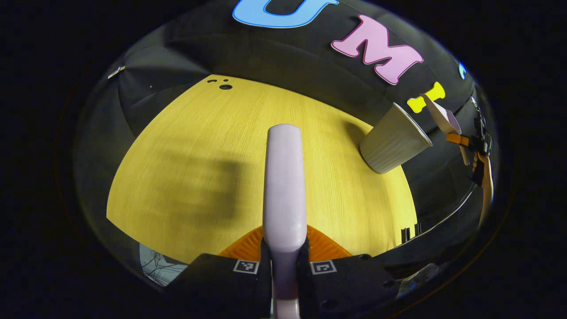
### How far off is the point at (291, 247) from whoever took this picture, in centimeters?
9.5

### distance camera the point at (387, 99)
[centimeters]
46.2

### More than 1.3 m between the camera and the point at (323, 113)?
no

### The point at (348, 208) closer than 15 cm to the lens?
no

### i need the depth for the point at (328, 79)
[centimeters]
47.8

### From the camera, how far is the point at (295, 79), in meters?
0.519

